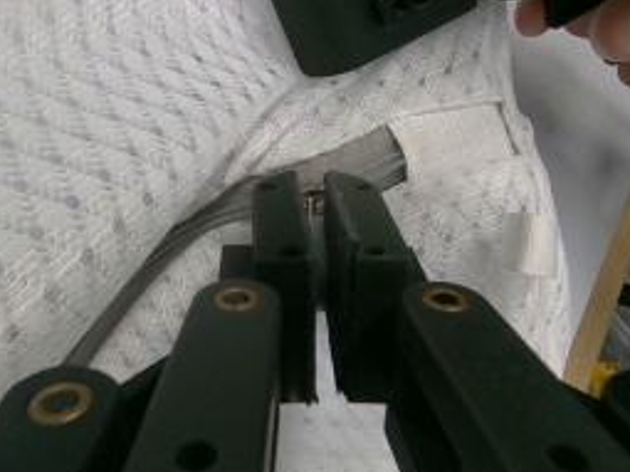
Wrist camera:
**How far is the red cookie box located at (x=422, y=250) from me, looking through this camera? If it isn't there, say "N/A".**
N/A

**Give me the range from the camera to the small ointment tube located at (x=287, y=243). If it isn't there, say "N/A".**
N/A

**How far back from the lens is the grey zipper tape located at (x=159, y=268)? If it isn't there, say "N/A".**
Roughly 11 centimetres.

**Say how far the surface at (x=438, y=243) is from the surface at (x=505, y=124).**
I'd say 3 centimetres.

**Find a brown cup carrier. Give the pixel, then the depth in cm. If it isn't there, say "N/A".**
N/A

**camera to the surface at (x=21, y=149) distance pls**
I'd estimate 10 centimetres.

